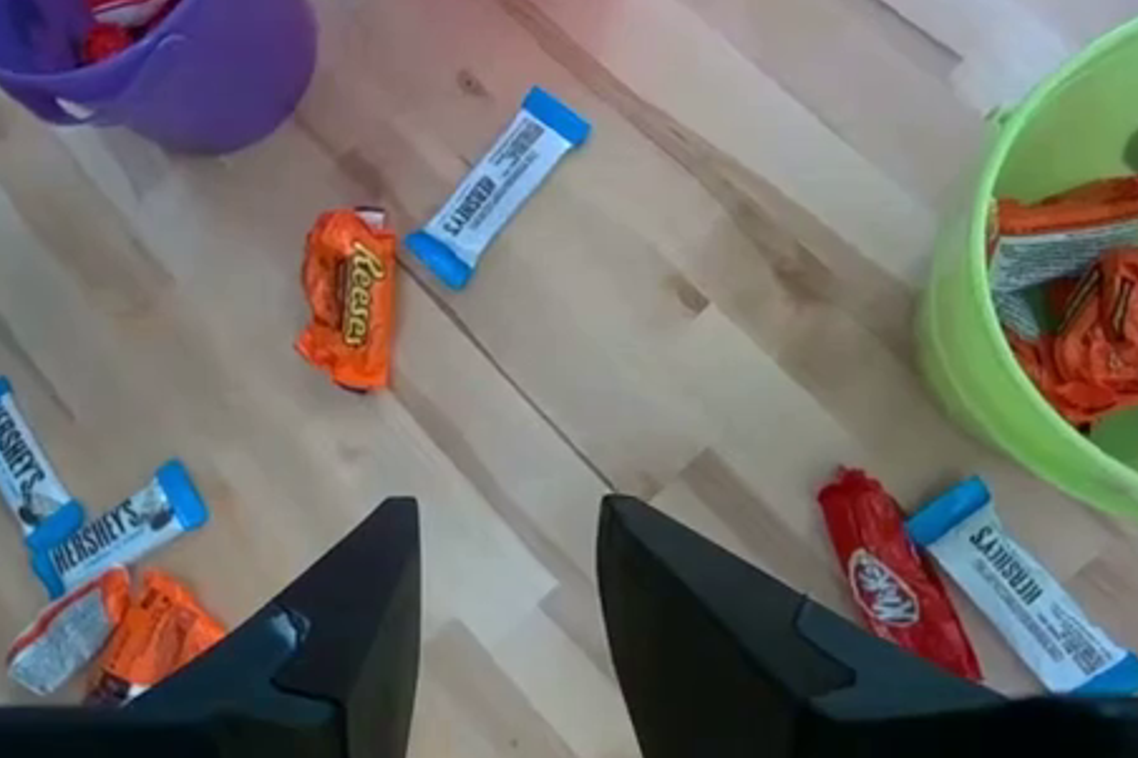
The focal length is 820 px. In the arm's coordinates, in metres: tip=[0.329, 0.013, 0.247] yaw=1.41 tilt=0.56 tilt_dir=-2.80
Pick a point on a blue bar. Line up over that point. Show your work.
Blue bar: at (1023, 605)
Going straight down, the gripper lands at: (648, 515)
Offset right in the image: about 0.137 m
Offset up in the image: about -0.033 m
Image right, in the arm's axes = (cos(yaw), sin(yaw)) = (cos(1.41), sin(1.41)) = (0.160, 0.987)
Image up, in the arm's axes = (-sin(yaw), cos(yaw)) = (-0.987, 0.160)
Move = offset right * image right + offset up * image up = 0.137 * (0.160, 0.987) + (-0.033) * (-0.987, 0.160) = (0.054, 0.130) m
Target = tip + move = (0.329, 0.013) + (0.054, 0.130) = (0.383, 0.143) m
Length of the move = sqrt(0.054^2 + 0.130^2) = 0.141 m
Lined up to begin with (within 0.02 m)? 0.141 >= 0.02, so no
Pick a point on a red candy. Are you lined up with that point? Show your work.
Red candy: at (877, 570)
Going straight down, the gripper lands at: (648, 515)
Offset right in the image: about 0.085 m
Offset up in the image: about -0.021 m
Image right, in the arm's axes = (cos(yaw), sin(yaw)) = (cos(1.41), sin(1.41)) = (0.160, 0.987)
Image up, in the arm's axes = (-sin(yaw), cos(yaw)) = (-0.987, 0.160)
Move = offset right * image right + offset up * image up = 0.085 * (0.160, 0.987) + (-0.021) * (-0.987, 0.160) = (0.034, 0.081) m
Target = tip + move = (0.329, 0.013) + (0.034, 0.081) = (0.363, 0.094) m
Length of the move = sqrt(0.034^2 + 0.081^2) = 0.088 m
Lined up (within 0.02 m)? 0.088 >= 0.02, so no
